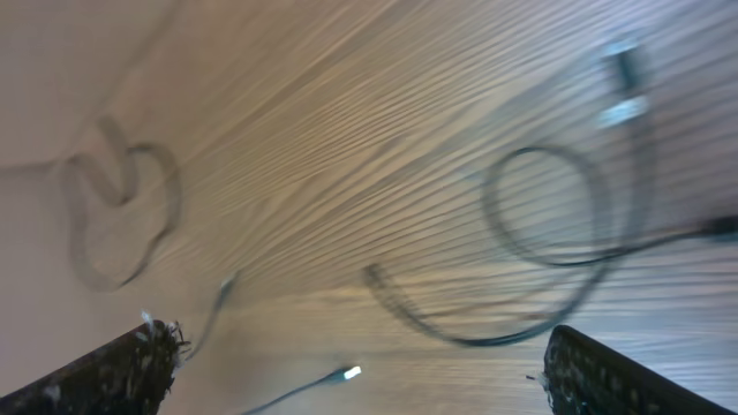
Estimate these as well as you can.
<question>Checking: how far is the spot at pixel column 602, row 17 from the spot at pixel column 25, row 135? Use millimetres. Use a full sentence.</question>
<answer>As the crow flies, the spot at pixel column 602, row 17 to the spot at pixel column 25, row 135 is 839 millimetres.</answer>
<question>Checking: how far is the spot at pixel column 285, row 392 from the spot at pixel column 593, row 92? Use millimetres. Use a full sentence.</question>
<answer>As the crow flies, the spot at pixel column 285, row 392 to the spot at pixel column 593, row 92 is 492 millimetres.</answer>
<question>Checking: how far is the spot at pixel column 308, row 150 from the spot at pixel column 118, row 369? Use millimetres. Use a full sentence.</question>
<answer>As the crow flies, the spot at pixel column 308, row 150 to the spot at pixel column 118, row 369 is 317 millimetres.</answer>
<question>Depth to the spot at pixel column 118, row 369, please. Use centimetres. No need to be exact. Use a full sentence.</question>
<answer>The spot at pixel column 118, row 369 sits 7 centimetres from the camera.</answer>
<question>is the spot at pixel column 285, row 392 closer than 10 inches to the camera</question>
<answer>No.</answer>
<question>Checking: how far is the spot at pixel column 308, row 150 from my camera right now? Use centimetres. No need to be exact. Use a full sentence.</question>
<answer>From where the picture was taken, the spot at pixel column 308, row 150 is about 38 centimetres away.</answer>
